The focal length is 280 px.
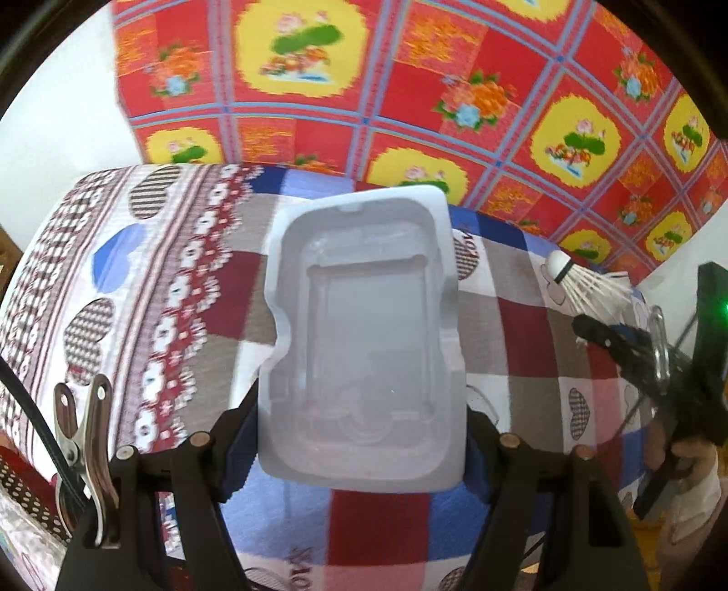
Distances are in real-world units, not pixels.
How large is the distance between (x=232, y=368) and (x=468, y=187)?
0.30 meters

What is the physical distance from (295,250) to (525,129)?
26.3cm

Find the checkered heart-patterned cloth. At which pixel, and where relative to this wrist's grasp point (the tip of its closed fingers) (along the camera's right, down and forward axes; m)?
(523, 328), offset (0.170, -0.017, 0.108)

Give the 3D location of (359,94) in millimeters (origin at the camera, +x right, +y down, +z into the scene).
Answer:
(7, -197, 198)

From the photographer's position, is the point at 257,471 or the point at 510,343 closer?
the point at 257,471

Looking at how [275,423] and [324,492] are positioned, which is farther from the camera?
[324,492]

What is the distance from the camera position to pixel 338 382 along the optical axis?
0.321ft

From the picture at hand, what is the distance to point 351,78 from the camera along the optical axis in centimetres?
18.3

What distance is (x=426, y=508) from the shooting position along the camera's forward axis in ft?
0.52

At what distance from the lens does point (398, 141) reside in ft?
0.80

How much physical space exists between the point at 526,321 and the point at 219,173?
36.6 centimetres

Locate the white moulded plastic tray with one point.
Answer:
(364, 346)

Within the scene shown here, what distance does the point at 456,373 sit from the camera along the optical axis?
79mm

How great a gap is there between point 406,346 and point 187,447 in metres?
0.08

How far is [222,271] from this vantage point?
0.22m

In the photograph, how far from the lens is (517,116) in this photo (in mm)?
183

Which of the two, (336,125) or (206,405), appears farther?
(336,125)

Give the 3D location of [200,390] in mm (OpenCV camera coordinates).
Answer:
(-109, 58, 173)

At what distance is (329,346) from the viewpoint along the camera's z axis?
102mm
